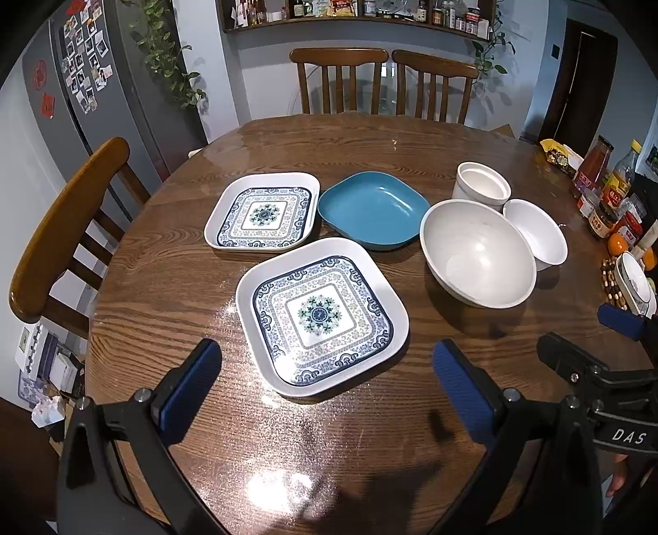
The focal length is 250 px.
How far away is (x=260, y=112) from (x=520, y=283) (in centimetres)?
149.7

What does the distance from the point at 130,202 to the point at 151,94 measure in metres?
0.599

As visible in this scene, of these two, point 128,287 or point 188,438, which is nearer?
point 188,438

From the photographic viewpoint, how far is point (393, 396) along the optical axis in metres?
0.199

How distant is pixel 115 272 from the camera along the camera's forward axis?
0.291 m

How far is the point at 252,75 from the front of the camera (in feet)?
3.352

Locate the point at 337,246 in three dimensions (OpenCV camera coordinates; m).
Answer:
(0.007, -0.026, 0.282)

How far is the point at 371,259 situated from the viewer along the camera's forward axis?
0.881ft

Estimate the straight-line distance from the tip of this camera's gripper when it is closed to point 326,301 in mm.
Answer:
122

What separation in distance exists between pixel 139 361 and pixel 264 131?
1.693 feet

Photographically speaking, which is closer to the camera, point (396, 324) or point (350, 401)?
point (350, 401)

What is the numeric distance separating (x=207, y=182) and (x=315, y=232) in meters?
0.246

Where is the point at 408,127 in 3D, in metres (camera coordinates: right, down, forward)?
(0.180, -0.324, 0.495)

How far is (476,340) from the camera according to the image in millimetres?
222

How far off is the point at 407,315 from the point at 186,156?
1370 mm

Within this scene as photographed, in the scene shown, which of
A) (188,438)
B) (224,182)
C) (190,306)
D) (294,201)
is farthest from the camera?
(224,182)

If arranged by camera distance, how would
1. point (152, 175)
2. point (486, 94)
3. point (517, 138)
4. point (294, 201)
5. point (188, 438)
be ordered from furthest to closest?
1. point (517, 138)
2. point (486, 94)
3. point (152, 175)
4. point (294, 201)
5. point (188, 438)

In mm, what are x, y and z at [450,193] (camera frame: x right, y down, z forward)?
(190, -120, 355)

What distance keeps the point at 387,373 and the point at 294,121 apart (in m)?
0.565

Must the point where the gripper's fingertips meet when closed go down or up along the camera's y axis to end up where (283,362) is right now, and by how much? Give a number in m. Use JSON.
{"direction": "down", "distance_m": 0.051}

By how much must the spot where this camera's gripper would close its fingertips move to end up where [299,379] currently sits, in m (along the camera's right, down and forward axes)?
(-0.027, 0.063, 0.077)

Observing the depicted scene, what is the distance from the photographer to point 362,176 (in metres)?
0.334

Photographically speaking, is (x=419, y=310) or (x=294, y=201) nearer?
(x=419, y=310)

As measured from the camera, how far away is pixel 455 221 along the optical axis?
264 mm

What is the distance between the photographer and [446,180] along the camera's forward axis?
0.374 metres

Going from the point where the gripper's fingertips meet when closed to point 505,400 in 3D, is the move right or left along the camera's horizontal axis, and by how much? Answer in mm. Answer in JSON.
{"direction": "right", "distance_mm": 58}

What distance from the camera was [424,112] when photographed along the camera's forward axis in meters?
1.031
